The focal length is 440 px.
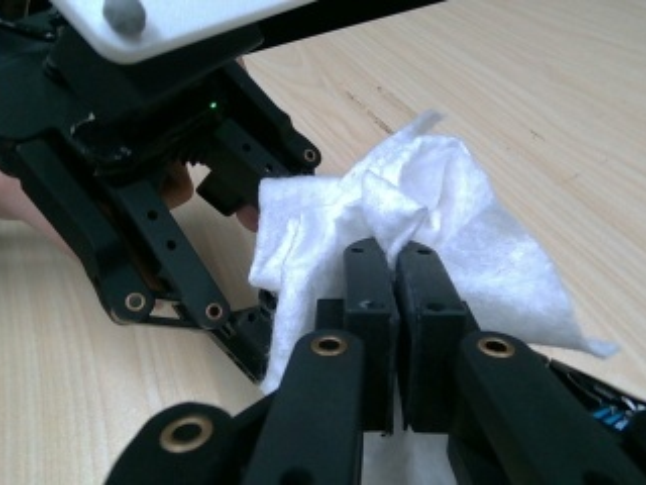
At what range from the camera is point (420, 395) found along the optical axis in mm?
73

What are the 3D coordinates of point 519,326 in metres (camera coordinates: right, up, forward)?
(0.044, -0.019, 0.097)

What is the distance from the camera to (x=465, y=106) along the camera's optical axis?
312mm

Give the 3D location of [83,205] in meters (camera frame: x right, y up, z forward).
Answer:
(-0.064, 0.010, 0.120)

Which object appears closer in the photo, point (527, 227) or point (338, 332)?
point (338, 332)

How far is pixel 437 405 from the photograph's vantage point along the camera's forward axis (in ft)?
0.241

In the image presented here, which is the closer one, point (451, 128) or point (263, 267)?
point (263, 267)

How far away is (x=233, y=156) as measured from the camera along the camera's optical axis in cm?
15.2

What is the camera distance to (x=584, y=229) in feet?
0.736

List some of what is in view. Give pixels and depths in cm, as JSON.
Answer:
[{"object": "white wipe", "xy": [461, 221], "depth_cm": 11.5}]

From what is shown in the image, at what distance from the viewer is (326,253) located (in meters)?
0.103

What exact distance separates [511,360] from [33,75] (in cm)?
13.4

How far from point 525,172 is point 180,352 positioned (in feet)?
0.706

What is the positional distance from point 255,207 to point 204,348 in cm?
7.2

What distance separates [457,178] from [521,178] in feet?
0.523

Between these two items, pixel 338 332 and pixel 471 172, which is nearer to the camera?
pixel 338 332

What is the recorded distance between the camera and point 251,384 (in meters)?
0.184

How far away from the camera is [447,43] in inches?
15.04
